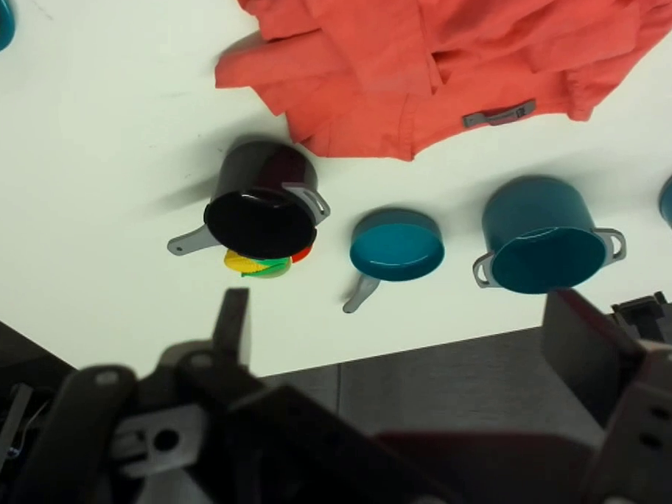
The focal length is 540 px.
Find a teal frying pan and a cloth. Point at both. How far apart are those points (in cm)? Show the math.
Teal frying pan: pixel (396, 250), depth ≈ 71.4 cm
Cloth: pixel (359, 54), depth ≈ 46.8 cm
Difference in the image plane ≈ 19.4 cm
Depth difference = 71.4 − 46.8 = 24.6 cm
Straight-line distance = √(difference in the image plane² + depth difference²) = √(19.4² + 24.6²) = 31.3 cm
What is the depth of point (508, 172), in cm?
60.6
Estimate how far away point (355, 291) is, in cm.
76.9
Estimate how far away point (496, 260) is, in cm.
61.4
